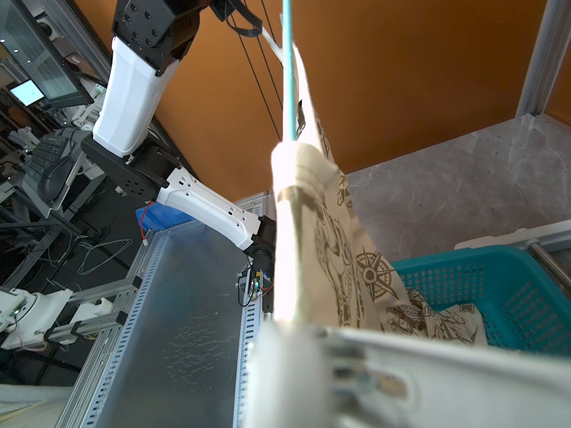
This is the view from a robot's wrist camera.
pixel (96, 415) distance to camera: 21.2 in
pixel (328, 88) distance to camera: 24.9 in
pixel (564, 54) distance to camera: 22.4 in
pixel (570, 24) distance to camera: 21.1 in
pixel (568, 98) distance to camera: 23.3 in
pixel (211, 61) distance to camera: 22.9 in
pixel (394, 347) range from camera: 1.8 in
